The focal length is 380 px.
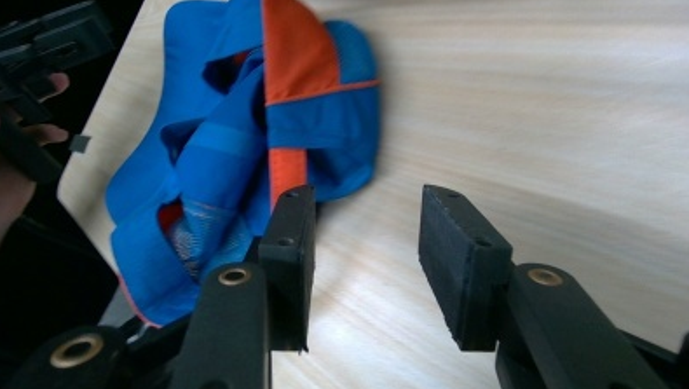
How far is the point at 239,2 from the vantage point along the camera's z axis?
0.203m

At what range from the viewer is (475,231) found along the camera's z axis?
0.252ft

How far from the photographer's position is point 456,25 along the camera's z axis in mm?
175

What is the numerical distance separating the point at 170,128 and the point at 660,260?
25.9 cm

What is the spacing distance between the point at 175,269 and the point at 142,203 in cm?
6.2

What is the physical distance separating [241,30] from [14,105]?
17.9 cm

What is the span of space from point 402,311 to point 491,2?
0.139 m

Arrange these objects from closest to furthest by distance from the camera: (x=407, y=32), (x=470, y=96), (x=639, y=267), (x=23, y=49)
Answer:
1. (x=639, y=267)
2. (x=470, y=96)
3. (x=407, y=32)
4. (x=23, y=49)

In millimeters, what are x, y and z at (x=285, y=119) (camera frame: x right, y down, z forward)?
(-25, -32, 161)

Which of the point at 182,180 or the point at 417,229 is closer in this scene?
the point at 417,229

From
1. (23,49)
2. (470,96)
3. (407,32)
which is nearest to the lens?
(470,96)

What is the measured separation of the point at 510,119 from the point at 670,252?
0.217 ft

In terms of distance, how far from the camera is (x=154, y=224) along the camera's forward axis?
0.211 meters

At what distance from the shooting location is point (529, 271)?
0.072 meters

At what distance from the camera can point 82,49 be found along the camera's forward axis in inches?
10.12

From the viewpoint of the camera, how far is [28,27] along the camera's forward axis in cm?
26.9

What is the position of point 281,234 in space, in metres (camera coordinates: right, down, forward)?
(-0.013, 0.008, 0.077)

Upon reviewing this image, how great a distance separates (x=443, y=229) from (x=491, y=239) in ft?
0.045

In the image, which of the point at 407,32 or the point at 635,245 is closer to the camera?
the point at 635,245

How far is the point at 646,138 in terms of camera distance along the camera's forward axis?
121mm

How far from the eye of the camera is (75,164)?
41.6 centimetres

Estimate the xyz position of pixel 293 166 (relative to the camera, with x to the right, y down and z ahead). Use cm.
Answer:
(-2.2, -1.2, 16.1)

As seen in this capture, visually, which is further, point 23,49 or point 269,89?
point 23,49
